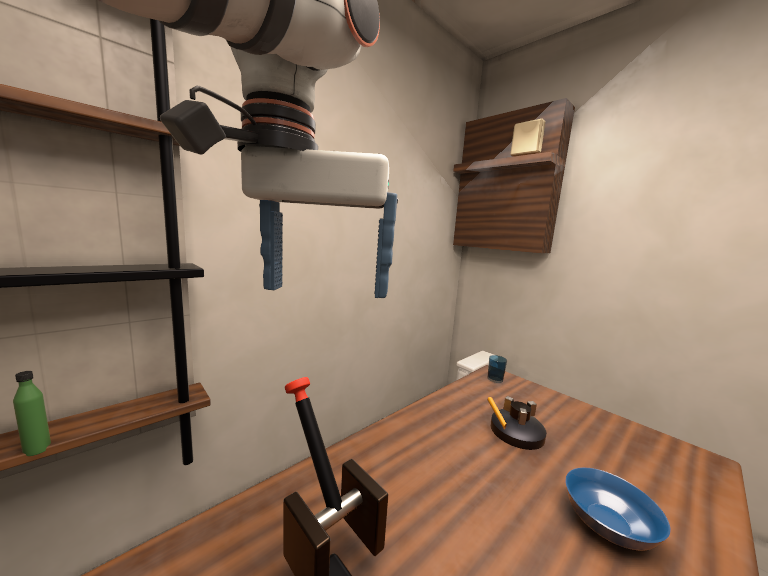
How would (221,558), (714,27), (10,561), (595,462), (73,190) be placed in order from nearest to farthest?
(221,558)
(595,462)
(73,190)
(10,561)
(714,27)

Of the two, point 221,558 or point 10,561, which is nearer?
point 221,558

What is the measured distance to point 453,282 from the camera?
2.57m

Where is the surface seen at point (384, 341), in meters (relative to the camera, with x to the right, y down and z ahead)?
(0.004, 0.377, 2.110)

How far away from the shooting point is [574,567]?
1.740 feet

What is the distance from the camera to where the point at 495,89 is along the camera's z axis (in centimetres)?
224.5

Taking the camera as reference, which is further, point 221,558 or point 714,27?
point 714,27

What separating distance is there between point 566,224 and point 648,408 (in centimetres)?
119.7

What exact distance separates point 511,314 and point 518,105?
4.966 ft

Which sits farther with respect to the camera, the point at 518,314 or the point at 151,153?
the point at 518,314

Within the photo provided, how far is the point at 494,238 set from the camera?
7.125 feet

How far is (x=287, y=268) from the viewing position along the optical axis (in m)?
1.52

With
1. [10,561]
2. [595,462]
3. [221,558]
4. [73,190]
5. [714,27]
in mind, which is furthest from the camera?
[714,27]

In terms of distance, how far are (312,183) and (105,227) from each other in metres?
1.13

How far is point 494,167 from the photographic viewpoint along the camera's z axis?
6.706 ft

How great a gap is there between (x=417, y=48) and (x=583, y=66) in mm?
1027

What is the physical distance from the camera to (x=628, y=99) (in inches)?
67.01

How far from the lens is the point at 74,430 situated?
93.2cm

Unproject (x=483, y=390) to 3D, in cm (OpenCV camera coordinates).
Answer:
(37.2, 38.3, 112.0)

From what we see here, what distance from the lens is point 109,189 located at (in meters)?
0.98

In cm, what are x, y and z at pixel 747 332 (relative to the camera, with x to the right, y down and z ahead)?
(176.7, 21.6, 145.6)

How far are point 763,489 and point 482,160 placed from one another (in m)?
2.34

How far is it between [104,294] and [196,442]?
77.3cm
